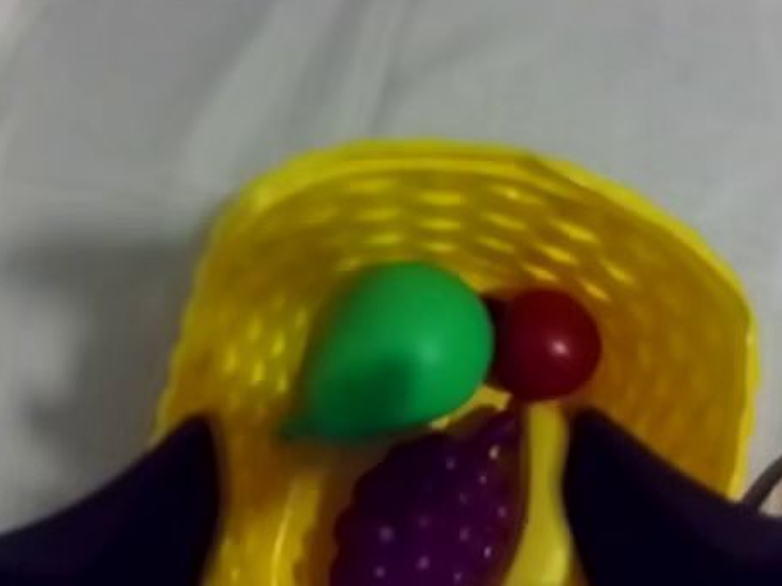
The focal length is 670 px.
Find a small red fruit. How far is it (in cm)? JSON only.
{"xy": [546, 345], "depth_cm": 27.6}
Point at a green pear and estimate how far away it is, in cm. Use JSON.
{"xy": [393, 353], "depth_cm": 26.5}
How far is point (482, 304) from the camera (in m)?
0.288
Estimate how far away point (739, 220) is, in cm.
33.3
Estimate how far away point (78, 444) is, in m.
0.316
